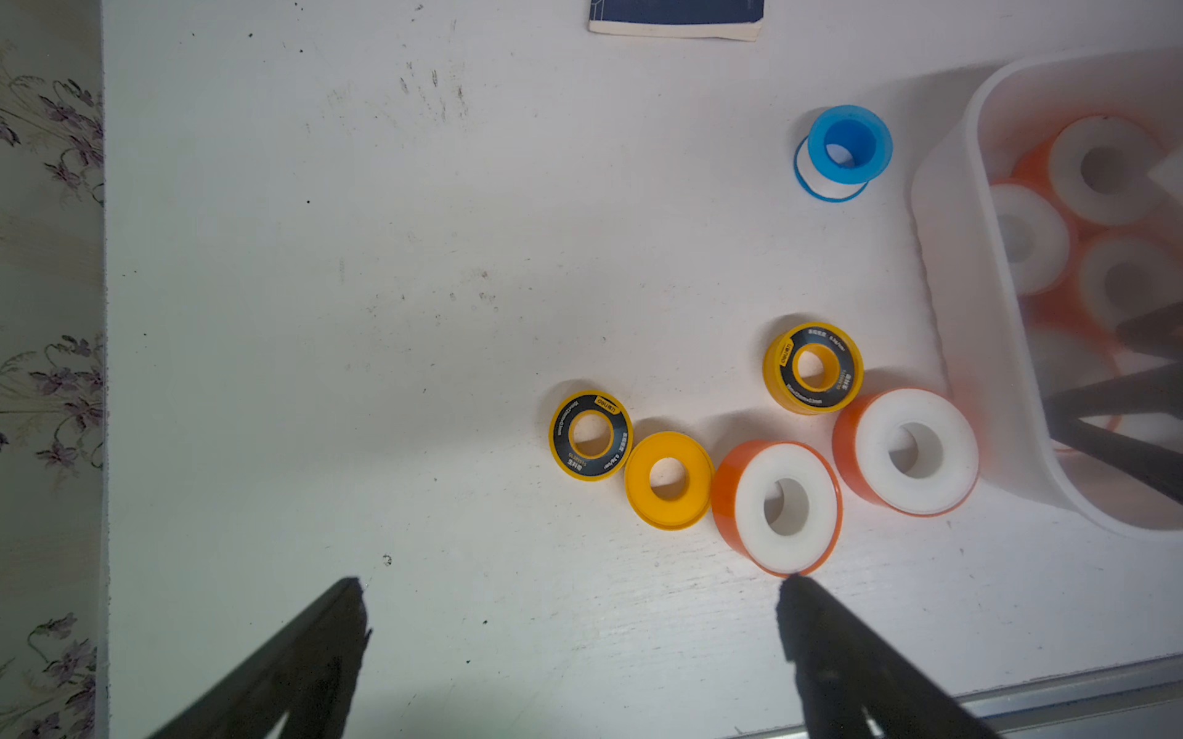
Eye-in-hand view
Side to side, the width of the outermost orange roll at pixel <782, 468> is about 7.6 cm.
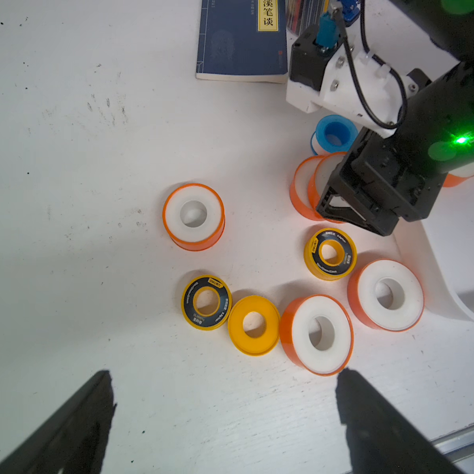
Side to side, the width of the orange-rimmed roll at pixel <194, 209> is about 6.9 cm.
